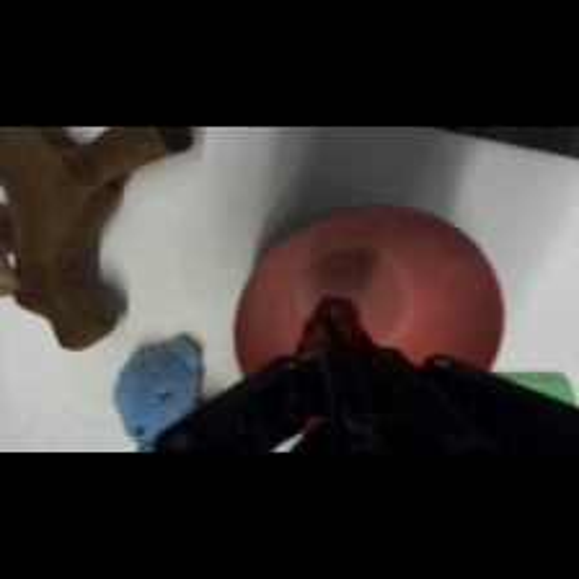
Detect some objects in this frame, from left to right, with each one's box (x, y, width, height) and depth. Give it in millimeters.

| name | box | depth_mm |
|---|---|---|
| brown plush toy | [0, 127, 194, 225] | 188 |
| blue plush toy | [114, 339, 88, 113] | 242 |
| red bowl | [235, 207, 269, 168] | 247 |
| green object | [501, 372, 75, 34] | 275 |

